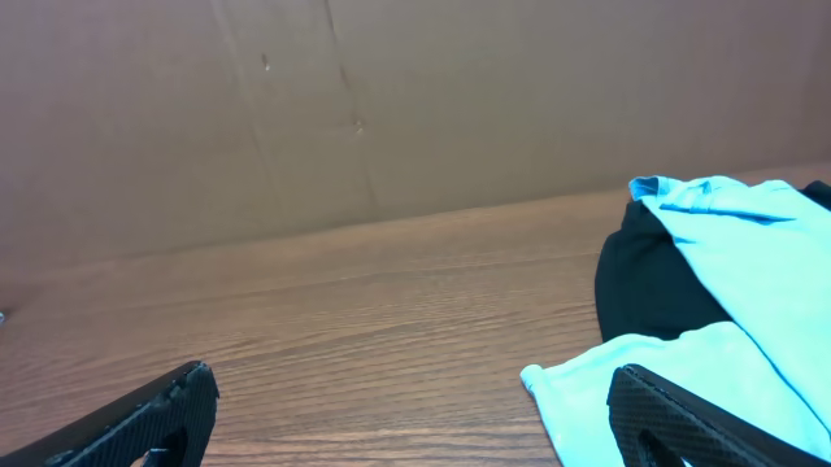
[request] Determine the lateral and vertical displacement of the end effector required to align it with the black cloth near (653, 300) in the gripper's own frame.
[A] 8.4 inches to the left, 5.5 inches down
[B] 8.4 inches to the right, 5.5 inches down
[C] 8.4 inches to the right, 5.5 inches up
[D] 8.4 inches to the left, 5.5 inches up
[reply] B
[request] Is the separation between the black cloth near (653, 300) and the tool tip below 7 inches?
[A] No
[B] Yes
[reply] A
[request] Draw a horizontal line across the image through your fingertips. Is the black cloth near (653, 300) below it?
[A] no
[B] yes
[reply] A
